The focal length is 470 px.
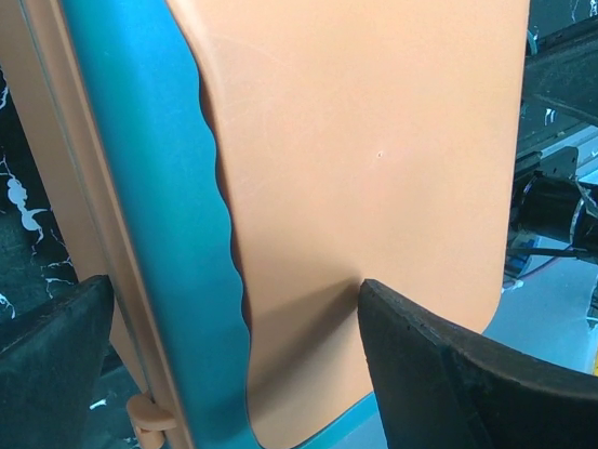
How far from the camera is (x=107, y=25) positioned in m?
0.082

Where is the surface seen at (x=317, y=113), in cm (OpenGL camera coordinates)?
(0.4, 2.8, -12.0)

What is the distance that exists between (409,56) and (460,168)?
0.048 meters

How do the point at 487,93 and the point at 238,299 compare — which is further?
the point at 487,93

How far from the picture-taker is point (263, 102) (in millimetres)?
109

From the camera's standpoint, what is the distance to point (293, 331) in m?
0.135

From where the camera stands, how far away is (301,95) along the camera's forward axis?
115 mm

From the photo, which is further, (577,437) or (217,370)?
(217,370)

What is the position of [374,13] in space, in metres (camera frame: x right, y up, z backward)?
(0.019, 0.054, -0.124)

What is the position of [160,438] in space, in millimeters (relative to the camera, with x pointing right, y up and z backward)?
(-42, -65, -136)

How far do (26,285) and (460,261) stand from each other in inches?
8.22

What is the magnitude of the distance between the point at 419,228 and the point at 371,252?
2.3cm

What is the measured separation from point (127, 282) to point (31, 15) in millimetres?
62

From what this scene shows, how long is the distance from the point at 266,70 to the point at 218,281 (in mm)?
51

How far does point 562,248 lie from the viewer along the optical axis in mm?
576

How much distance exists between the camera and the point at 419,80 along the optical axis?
0.142 m

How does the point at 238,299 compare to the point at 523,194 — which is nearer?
the point at 238,299

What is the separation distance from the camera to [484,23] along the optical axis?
0.507 feet

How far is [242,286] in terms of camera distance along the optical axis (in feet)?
0.391

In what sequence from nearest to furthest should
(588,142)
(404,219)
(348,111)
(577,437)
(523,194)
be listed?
(577,437) < (348,111) < (404,219) < (523,194) < (588,142)

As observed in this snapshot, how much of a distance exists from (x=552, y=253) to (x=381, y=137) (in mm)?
497

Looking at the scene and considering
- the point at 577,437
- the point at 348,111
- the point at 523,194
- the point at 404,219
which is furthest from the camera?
the point at 523,194

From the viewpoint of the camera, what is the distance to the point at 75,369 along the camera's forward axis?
0.352 ft
